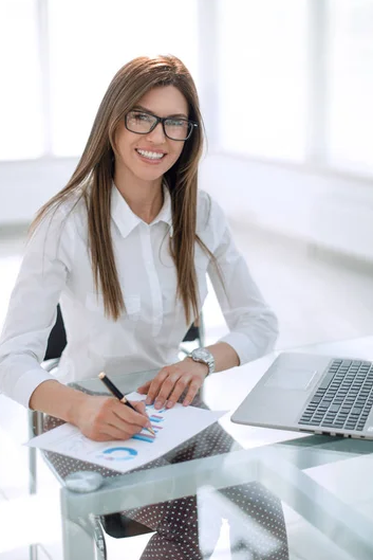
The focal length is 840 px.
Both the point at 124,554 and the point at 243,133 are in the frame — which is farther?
the point at 243,133

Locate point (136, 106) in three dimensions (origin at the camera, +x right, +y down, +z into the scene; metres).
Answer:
(-0.10, -0.36, 1.77)

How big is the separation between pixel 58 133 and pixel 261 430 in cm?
417

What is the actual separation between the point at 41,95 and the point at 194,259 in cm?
334

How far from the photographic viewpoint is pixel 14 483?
1.25m

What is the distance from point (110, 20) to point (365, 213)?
189 cm

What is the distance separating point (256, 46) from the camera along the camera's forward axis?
5.37m

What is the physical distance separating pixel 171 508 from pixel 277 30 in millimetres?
4518

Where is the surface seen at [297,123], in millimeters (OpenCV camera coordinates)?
(700, -987, 5305)

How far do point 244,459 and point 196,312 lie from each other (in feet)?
2.33

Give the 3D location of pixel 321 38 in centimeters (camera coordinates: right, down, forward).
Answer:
(82, -145, 508)

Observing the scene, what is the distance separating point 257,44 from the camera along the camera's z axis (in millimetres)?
5364

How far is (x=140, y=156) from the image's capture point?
1799 millimetres

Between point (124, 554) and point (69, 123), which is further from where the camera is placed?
point (69, 123)

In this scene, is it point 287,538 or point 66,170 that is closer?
point 287,538

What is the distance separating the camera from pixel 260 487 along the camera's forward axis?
1272mm

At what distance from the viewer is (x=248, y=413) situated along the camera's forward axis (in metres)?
1.47

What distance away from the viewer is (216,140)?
5846 mm

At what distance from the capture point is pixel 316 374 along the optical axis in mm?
1648

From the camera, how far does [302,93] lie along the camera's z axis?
5202mm

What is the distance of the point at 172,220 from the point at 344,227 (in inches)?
129
